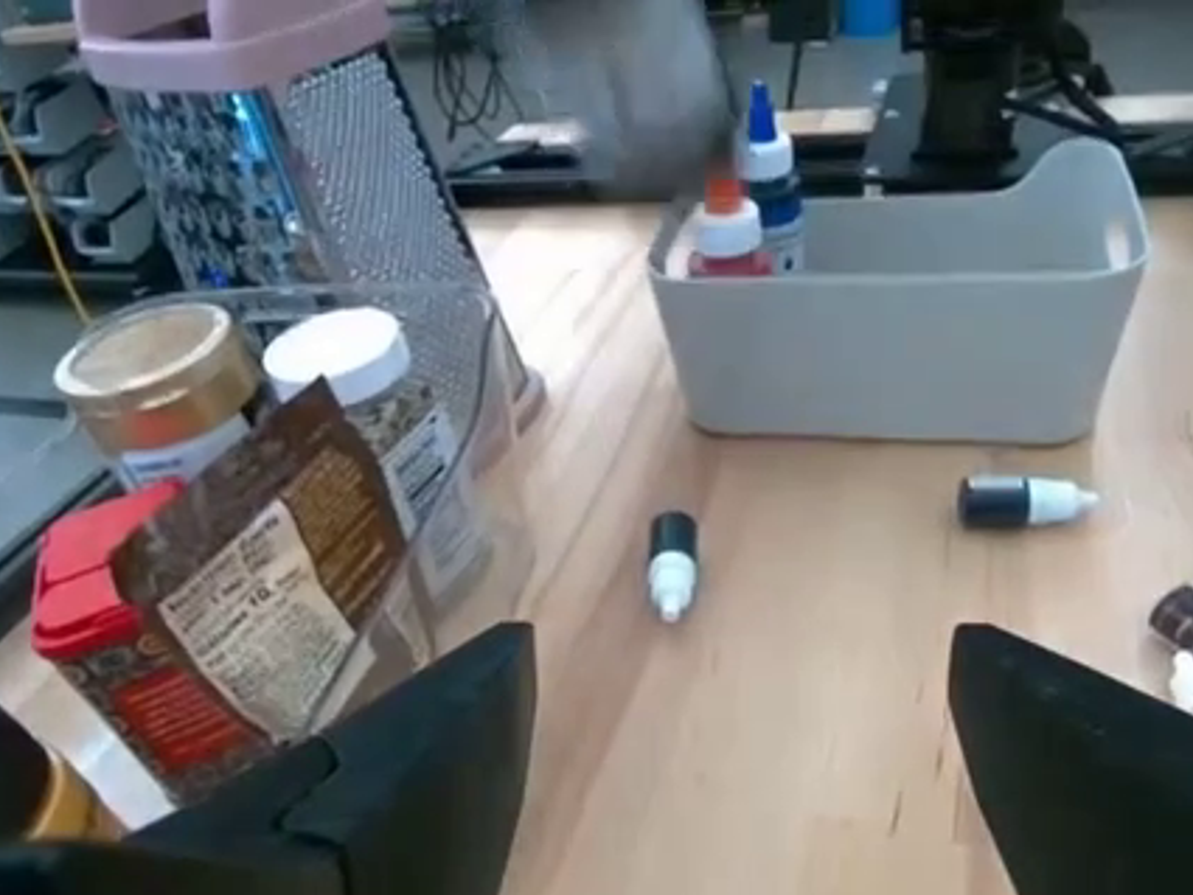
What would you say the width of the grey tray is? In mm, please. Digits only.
176
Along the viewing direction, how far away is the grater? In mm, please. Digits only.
324
